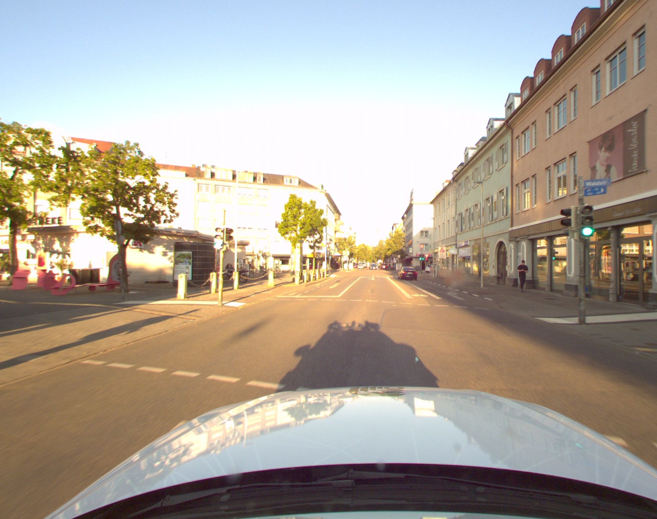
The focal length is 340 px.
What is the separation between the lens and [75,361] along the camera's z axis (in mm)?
6273

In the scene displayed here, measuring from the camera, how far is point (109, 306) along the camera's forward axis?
510 inches

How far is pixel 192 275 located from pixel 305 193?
1987 inches

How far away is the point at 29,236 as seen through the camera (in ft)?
96.6

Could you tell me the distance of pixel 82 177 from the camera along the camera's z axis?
19.3 meters

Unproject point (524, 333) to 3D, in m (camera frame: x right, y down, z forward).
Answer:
(4.35, 1.61, 6.94)

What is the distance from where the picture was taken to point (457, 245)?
36.1 metres

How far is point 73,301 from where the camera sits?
14983 millimetres

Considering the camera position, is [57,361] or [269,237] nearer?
[57,361]

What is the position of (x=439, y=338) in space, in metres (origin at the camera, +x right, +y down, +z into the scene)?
(2.28, 1.59, 6.59)

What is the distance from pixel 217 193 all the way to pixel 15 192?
41.7 metres

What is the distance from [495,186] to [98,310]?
25.1 metres

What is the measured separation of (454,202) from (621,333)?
32640 millimetres

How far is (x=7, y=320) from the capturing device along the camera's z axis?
9814 mm

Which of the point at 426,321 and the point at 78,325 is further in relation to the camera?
the point at 78,325

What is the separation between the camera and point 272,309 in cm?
1226

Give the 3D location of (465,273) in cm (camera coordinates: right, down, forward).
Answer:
(1414, 143, 3278)

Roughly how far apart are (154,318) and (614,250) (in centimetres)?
1648

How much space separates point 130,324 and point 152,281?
17.5 metres

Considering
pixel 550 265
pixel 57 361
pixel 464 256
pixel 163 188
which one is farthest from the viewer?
pixel 464 256

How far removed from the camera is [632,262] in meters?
13.8

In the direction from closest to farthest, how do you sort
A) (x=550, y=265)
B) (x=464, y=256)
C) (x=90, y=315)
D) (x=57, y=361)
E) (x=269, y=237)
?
1. (x=57, y=361)
2. (x=90, y=315)
3. (x=550, y=265)
4. (x=464, y=256)
5. (x=269, y=237)

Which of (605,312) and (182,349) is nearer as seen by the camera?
(182,349)
